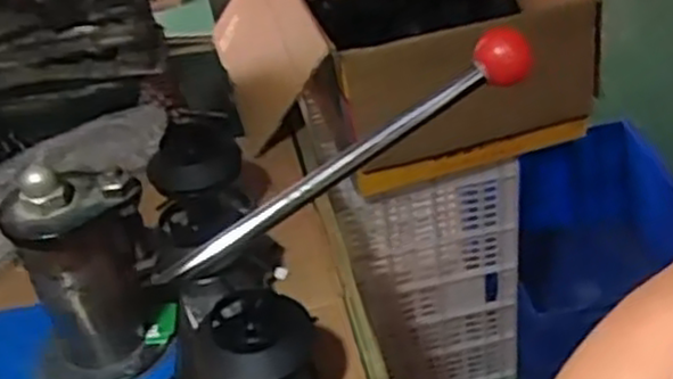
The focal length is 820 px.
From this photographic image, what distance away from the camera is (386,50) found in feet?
3.67

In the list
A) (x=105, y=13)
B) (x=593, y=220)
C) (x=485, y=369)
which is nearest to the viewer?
(x=105, y=13)

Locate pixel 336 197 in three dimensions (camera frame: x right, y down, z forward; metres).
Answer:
(0.002, 0.012, 1.317)

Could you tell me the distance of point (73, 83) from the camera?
4.386ft

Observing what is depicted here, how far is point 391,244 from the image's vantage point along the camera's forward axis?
1.40 metres

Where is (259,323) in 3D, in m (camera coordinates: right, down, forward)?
(-0.068, 0.121, 0.757)

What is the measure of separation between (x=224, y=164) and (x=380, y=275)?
1.732 feet

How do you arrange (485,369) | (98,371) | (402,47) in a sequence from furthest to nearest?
1. (485,369)
2. (402,47)
3. (98,371)

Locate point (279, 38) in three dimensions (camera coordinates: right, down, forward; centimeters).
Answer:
(-8.7, -23.7, 129.2)

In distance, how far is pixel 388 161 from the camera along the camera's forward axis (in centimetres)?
122.6

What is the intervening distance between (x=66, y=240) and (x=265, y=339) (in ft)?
1.35

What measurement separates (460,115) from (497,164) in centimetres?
15.2

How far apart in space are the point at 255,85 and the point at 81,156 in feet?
0.96

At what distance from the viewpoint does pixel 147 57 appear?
1344 millimetres

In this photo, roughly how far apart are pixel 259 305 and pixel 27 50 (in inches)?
28.58

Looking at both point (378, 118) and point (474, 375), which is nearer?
point (378, 118)

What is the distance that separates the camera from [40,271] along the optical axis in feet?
1.15

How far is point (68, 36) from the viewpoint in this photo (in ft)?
4.29

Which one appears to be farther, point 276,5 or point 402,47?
point 276,5

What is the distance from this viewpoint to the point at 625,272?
6.745ft

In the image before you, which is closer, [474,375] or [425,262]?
[425,262]

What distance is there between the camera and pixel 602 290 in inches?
75.09

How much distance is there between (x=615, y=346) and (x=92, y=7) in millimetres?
1084
